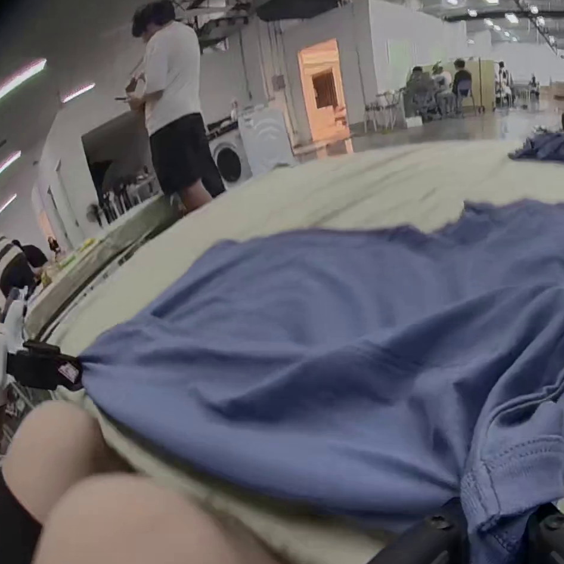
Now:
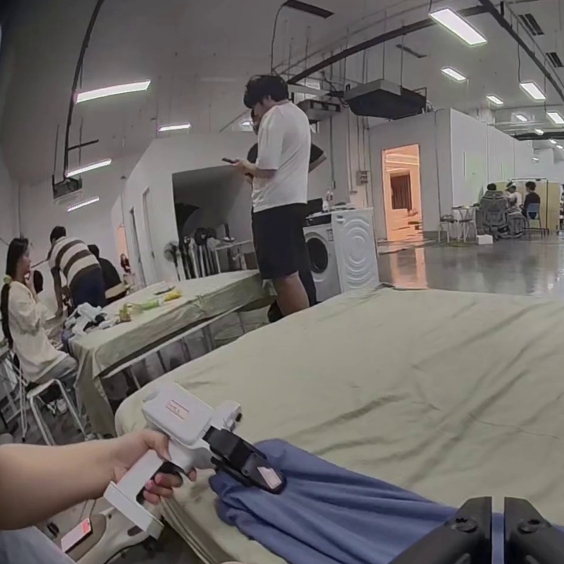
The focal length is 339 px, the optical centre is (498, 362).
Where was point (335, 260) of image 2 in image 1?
[247, 164]
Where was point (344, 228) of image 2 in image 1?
[253, 131]
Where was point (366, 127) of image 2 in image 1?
[279, 32]
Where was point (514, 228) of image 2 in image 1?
[445, 107]
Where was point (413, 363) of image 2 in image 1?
[273, 211]
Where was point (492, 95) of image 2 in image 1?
out of view
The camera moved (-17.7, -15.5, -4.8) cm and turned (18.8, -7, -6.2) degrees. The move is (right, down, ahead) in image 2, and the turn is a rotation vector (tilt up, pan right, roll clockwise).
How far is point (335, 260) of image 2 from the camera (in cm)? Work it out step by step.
Same point in image 1: (247, 164)
Lens distortion: too large to triangulate
Estimated depth ≈ 271.3 cm
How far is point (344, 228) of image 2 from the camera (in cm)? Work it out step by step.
Same point in image 1: (253, 131)
Lens distortion: too large to triangulate
Estimated depth ≈ 270.0 cm
